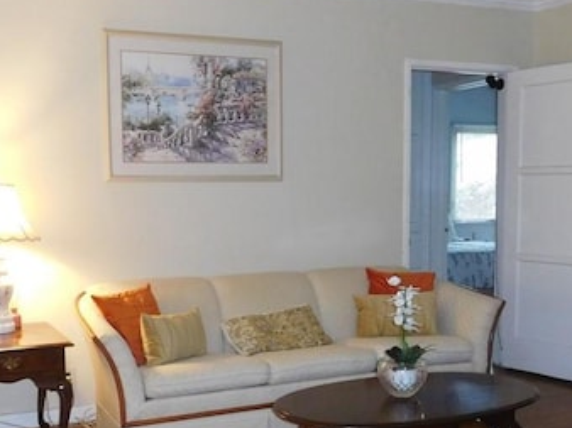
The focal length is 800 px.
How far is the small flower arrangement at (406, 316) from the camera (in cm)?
340.2
